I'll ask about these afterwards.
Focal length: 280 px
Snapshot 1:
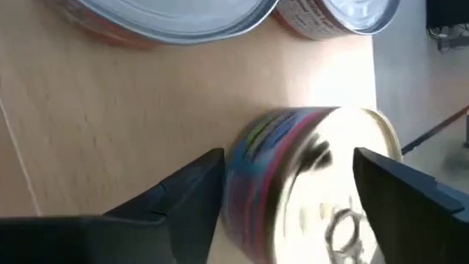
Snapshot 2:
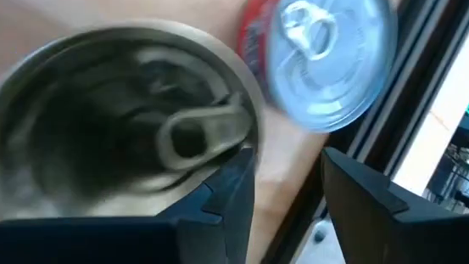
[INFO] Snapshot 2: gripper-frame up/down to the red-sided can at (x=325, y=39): Up: 0.04 meters.
